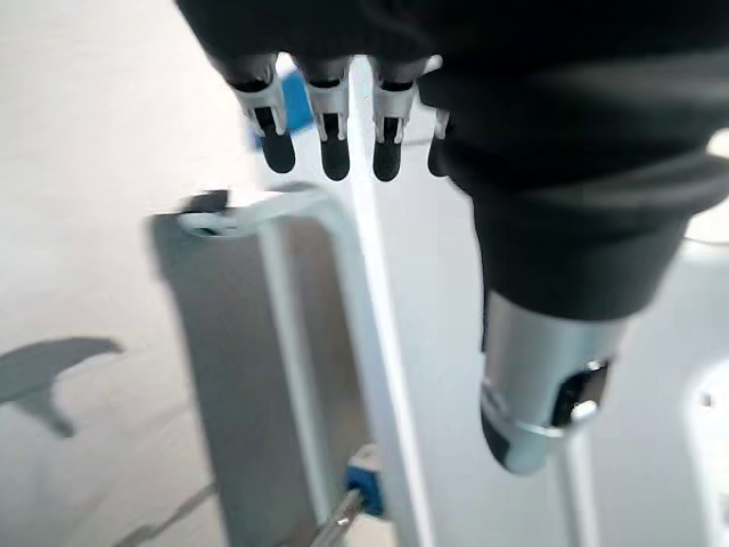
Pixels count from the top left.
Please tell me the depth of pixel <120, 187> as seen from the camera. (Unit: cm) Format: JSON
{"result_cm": 53.3}
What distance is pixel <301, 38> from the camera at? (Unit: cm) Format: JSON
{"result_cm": 6.5}
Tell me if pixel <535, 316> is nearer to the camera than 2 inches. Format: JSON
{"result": false}
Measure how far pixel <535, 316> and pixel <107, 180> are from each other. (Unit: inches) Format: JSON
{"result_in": 25.2}
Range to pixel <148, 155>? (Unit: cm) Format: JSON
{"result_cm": 56.1}
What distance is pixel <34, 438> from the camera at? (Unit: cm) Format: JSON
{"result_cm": 44.9}
